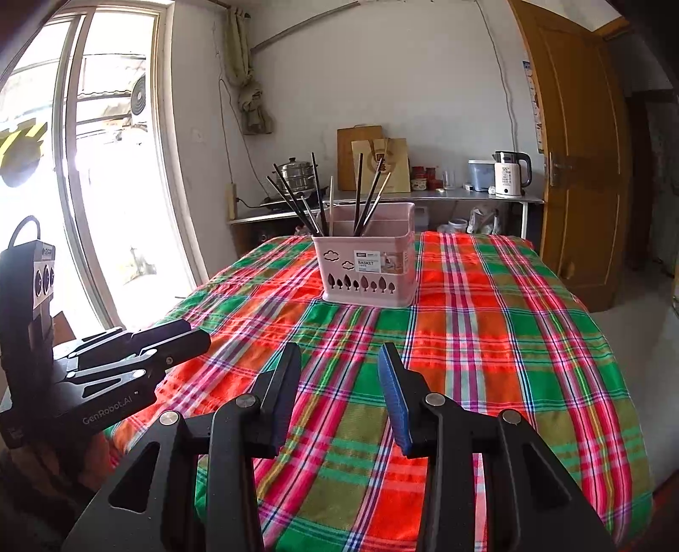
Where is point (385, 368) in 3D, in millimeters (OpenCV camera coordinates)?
(20, 35, 105)

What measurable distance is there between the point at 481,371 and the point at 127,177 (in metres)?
3.591

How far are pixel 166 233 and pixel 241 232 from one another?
52.0 cm

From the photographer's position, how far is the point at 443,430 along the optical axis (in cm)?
6.1

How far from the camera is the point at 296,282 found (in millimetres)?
506

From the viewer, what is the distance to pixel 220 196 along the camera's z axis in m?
1.462

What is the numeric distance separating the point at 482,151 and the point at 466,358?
162.3 cm

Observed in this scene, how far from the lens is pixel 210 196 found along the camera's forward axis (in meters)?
1.398

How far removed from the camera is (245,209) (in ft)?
5.496

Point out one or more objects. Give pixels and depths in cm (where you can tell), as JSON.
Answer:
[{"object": "large window", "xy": [106, 170]}, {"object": "kettle", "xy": [509, 174], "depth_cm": 98.8}, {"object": "pink utensil basket", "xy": [367, 271], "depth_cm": 38.0}, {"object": "counter", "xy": [488, 195], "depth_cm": 113.4}]

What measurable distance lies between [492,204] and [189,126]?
1866 millimetres

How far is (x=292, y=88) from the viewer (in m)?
1.488

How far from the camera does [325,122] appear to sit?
5.131ft

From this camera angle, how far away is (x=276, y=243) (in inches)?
30.36

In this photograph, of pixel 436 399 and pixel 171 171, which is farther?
pixel 171 171

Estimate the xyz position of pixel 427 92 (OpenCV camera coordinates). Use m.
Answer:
(0.576, -1.239, 1.269)

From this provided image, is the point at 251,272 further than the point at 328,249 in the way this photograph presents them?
Yes

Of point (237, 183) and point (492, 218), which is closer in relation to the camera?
point (492, 218)
